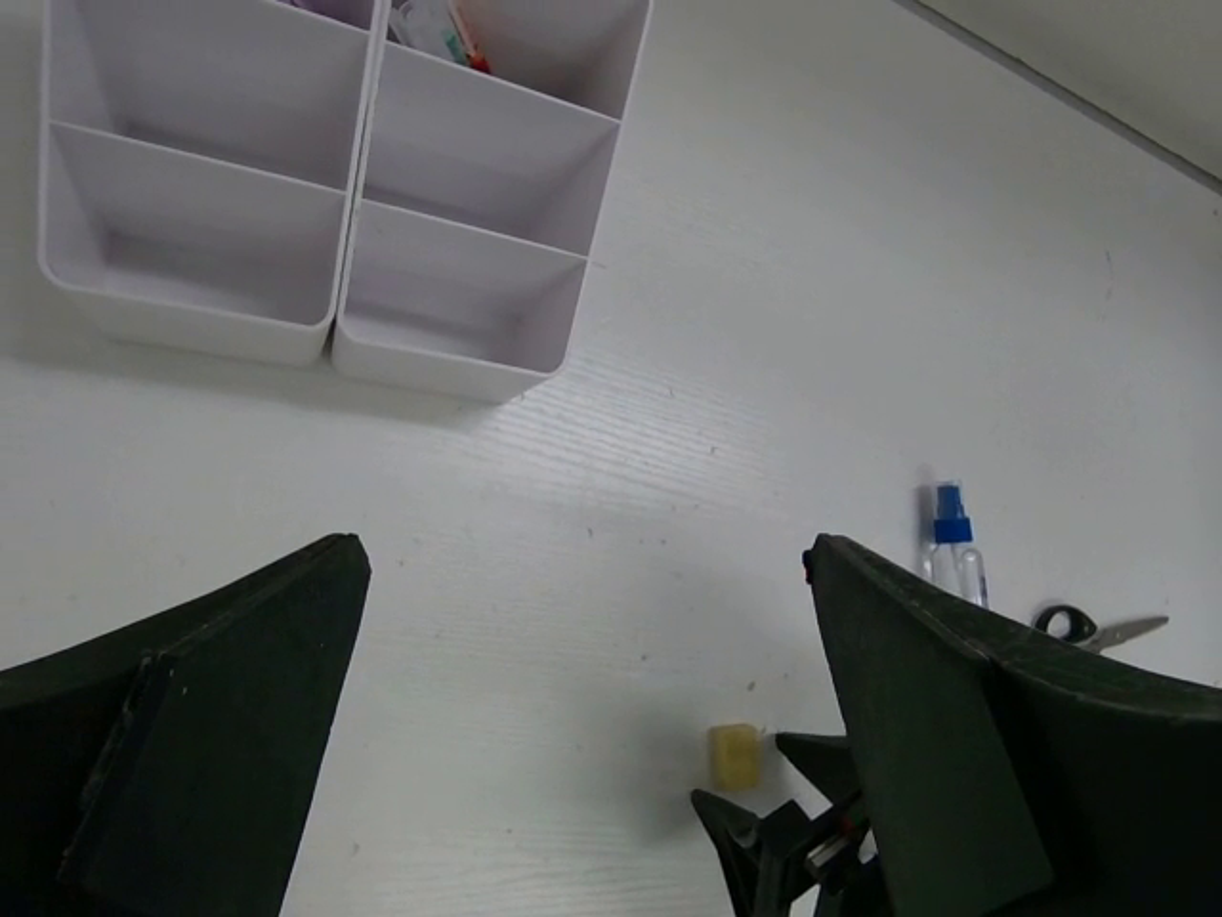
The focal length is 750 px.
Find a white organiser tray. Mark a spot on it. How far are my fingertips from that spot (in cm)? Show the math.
Where the fingertips would meet: pixel (587, 550), depth ~ 14.9 cm
White organiser tray: pixel (270, 176), depth ~ 26.1 cm
Ahead = object depth - fingertip depth = 26.1 - 14.9 = 11.2 cm
Right of the fingertips ~ -11.6 cm
Down from the fingertips ~ -11.9 cm
Distance = sqrt(ahead**2 + right**2 + down**2) = sqrt(11.2**2 + (-11.6)**2 + (-11.9)**2) = 20.0 cm
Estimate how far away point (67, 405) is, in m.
0.31
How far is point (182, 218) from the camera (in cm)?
29.1
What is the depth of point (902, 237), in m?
0.51
